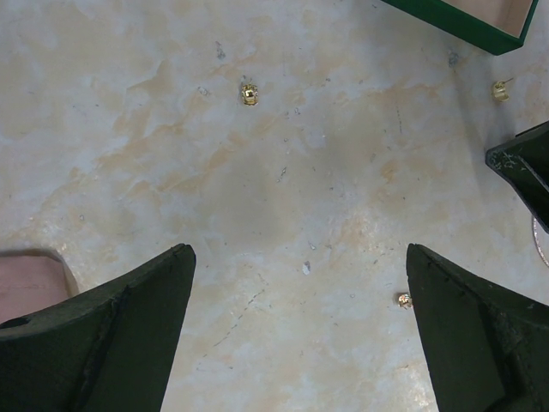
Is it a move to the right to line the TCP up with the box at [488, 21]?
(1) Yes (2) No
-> 1
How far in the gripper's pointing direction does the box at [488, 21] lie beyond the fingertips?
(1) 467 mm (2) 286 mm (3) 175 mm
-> 3
